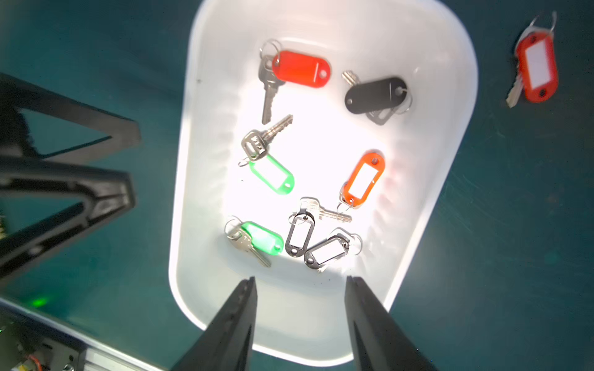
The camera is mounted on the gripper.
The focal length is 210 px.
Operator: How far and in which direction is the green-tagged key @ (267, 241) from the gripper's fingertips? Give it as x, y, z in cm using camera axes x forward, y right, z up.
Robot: (11.8, -3.3, -0.7)
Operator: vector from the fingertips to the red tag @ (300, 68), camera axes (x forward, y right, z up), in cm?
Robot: (7.6, -0.1, 13.7)
